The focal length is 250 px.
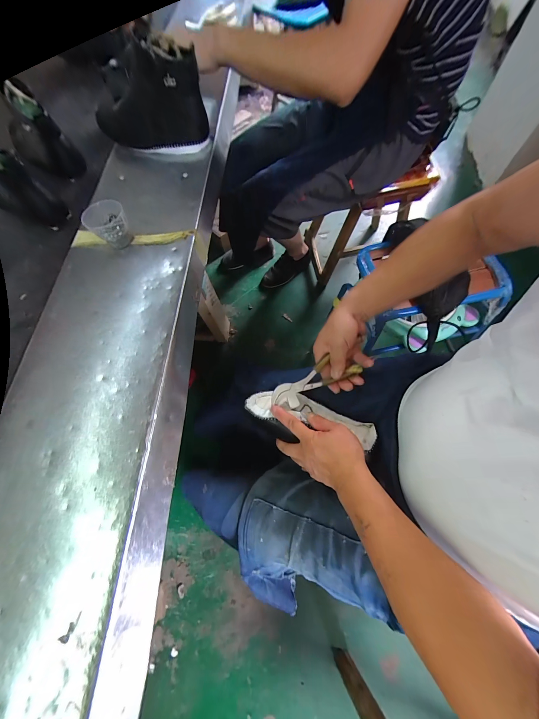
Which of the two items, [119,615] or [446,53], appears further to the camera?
[446,53]

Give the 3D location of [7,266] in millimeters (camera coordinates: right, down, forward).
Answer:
(-503, -179, 484)

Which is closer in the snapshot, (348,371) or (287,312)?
(348,371)

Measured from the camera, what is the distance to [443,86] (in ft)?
2.033

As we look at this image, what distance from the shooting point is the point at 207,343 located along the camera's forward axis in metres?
1.122

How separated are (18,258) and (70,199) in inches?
8.63

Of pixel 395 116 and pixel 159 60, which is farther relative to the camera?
pixel 395 116

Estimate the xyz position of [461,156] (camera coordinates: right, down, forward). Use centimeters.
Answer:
(125.8, -133.3, 165.5)

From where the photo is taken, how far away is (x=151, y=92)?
450mm

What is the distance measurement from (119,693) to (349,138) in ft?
3.495

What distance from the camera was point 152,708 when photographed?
2.416 ft

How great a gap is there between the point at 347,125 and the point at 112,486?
2.950ft

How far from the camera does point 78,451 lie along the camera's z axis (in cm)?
32.1

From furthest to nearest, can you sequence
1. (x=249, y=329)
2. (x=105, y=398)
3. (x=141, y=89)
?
(x=249, y=329) > (x=141, y=89) > (x=105, y=398)

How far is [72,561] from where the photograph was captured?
0.277m

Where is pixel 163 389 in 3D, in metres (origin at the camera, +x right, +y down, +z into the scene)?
(-0.144, 0.040, 0.340)

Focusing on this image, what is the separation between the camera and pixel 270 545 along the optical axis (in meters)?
0.415

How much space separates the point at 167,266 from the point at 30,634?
1.526 ft

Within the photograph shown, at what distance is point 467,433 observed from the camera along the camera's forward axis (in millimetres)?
251

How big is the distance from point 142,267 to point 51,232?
289mm

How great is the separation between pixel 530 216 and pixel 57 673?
26.01 inches

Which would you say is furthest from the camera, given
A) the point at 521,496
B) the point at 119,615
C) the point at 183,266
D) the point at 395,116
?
the point at 395,116

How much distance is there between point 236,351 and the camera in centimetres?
114.8
